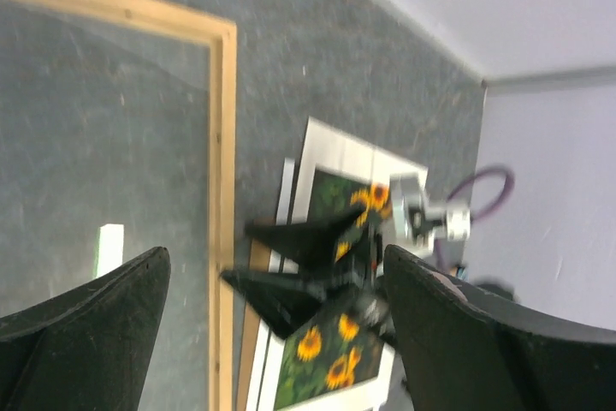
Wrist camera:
i need the depth for the pane
Reply in plain English.
The photo places the pane at a depth of 25.8cm.
Side offset from my fingertips to the pane? Reply in plain English.
To line the gripper up with the pane, it needs to move 15.1cm left.
